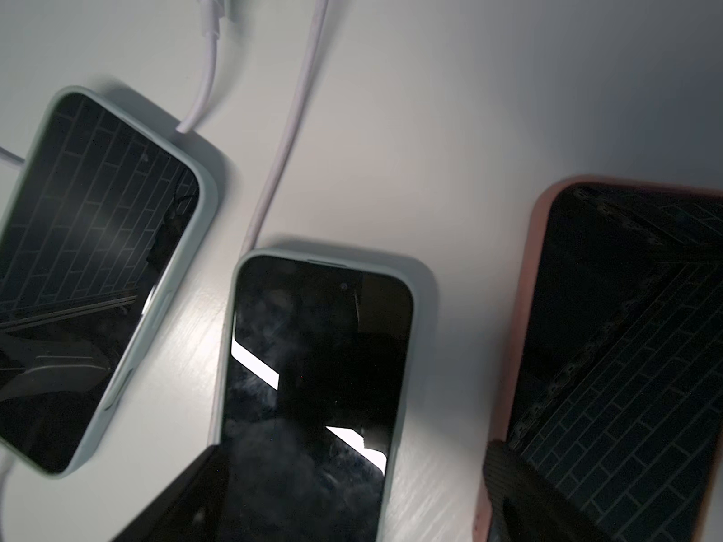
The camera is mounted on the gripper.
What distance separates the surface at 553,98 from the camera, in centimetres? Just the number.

11.6

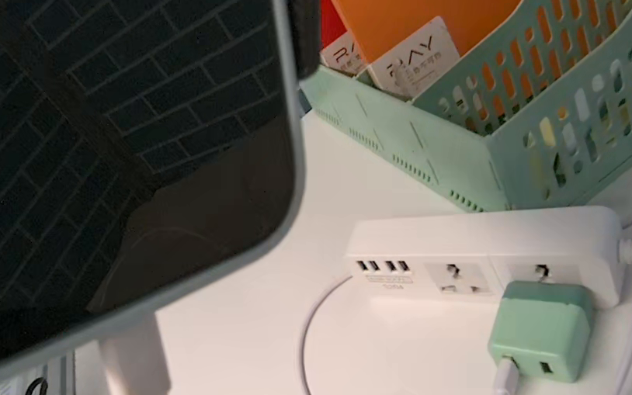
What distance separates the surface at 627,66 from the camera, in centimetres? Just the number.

35.7

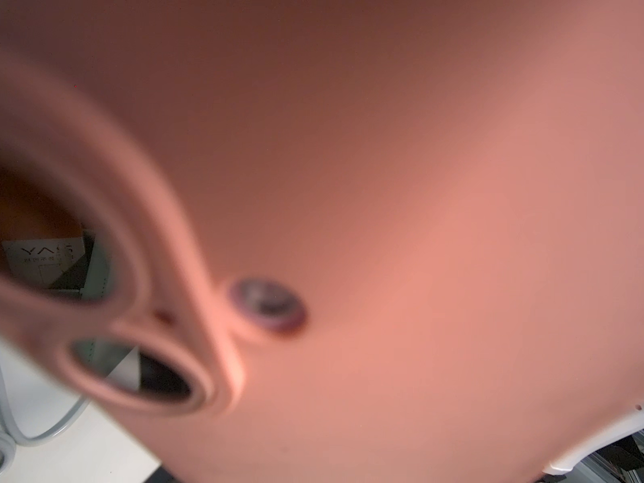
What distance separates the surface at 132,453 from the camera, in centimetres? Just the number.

29.9

